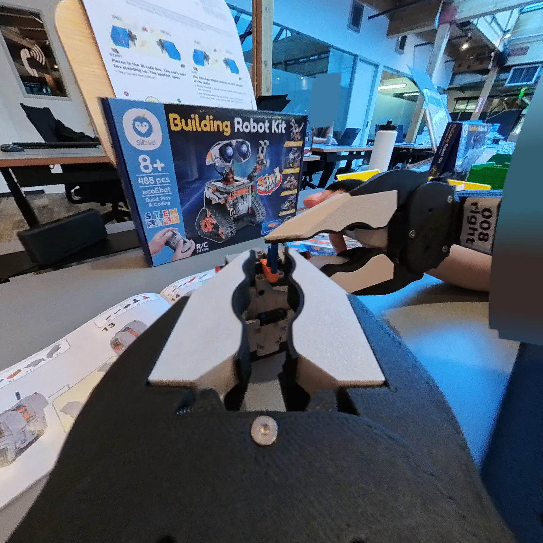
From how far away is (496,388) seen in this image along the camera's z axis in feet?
0.700

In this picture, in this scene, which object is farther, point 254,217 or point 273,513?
point 254,217

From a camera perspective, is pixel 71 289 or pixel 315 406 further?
pixel 71 289

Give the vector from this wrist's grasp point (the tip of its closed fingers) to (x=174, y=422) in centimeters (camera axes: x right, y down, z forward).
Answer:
(-2.1, 4.9, -10.1)

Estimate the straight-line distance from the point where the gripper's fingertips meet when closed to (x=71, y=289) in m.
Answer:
0.328

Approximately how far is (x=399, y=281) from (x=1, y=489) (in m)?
0.311

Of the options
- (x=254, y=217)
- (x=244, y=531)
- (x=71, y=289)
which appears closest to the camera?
(x=244, y=531)

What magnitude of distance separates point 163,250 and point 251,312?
10.21 inches

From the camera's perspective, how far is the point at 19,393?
0.193 metres

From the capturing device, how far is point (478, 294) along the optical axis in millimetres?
339

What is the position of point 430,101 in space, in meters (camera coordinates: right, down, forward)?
(0.745, -0.796, 1.070)

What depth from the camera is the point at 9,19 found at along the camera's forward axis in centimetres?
259.6

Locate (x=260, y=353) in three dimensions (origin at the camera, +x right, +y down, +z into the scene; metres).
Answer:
(-0.010, 0.078, 0.216)

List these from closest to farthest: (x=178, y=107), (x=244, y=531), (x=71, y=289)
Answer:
(x=244, y=531) → (x=178, y=107) → (x=71, y=289)

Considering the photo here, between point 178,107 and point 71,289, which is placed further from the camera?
point 71,289

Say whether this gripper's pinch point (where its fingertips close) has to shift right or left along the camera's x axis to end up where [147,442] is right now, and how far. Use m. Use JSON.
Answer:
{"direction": "left", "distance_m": 0.026}

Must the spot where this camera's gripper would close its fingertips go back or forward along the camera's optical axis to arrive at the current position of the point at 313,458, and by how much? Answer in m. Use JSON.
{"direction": "back", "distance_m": 0.107}

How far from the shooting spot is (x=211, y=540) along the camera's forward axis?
3.7 centimetres

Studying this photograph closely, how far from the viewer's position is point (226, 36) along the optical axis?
0.461 m

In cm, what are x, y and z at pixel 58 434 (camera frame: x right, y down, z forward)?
(-15.8, 12.1, 16.9)

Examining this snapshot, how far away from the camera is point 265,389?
0.206 meters

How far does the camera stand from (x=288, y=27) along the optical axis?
3888mm

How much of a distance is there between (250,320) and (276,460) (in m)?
0.140

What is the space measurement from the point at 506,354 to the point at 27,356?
49.9 cm

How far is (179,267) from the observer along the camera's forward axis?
0.380 metres

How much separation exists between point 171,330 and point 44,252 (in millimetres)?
428

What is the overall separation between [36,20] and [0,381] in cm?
472.2
